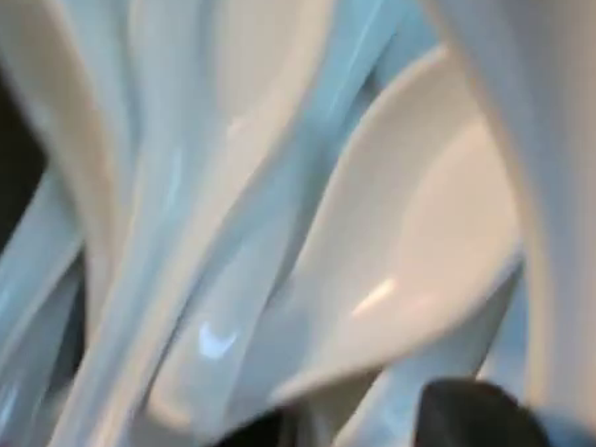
> Any idea how far the surface at (234, 287) is from the surface at (588, 377) in inches?
~4.9 inches
> Who's farther from the camera here, the surface at (307, 299) or the surface at (520, 73)?
The surface at (307, 299)
> What's the distance from my viewpoint to the surface at (588, 377) in inches?
~4.2 inches
> Guess how far the surface at (349, 155) is from the lens. In inches, please.
~8.6 inches
> How far does the camera sit from the surface at (234, 287) in inches?
~8.9 inches
> From where this photo was taken, how far away is the surface at (77, 308) in inches?
~9.8 inches
> Say whether the surface at (148, 282) is located less than 20 inches from the camera that shot this. Answer yes or no.
Yes
